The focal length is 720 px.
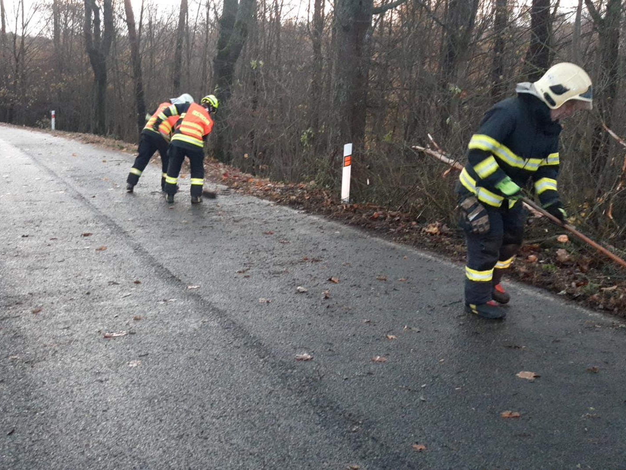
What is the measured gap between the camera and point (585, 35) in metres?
10.0

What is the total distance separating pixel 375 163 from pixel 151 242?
404cm

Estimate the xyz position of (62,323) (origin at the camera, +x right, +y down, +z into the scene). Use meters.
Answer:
(-1.86, 0.66, 5.39)

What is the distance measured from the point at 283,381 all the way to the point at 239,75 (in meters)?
19.4

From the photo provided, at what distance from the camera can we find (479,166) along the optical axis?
17.2 ft

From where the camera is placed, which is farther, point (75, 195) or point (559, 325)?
point (75, 195)

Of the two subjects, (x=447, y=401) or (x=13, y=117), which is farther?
(x=13, y=117)

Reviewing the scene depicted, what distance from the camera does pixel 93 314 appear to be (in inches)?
222

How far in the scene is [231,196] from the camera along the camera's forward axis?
40.4 feet

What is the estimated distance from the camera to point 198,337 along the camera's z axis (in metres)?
5.12

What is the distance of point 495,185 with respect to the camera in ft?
17.1

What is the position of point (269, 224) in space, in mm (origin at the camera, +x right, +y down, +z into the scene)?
(-591, -142, 9693)

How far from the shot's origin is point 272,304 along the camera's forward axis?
5.96m

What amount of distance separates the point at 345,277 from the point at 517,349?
7.55 ft

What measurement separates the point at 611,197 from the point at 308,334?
437 centimetres

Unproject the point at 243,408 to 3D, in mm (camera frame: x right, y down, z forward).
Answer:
(-380, 951, 3965)

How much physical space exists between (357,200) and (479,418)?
7.39 meters

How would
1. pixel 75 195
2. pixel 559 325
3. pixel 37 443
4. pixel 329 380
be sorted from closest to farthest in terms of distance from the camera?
1. pixel 37 443
2. pixel 329 380
3. pixel 559 325
4. pixel 75 195

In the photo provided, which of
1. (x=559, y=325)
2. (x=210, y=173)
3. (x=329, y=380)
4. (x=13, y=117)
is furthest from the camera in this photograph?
(x=13, y=117)

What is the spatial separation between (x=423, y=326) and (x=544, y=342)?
882 mm

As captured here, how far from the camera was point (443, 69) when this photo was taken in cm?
1189

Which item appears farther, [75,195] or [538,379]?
[75,195]

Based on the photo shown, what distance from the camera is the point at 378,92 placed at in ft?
41.3
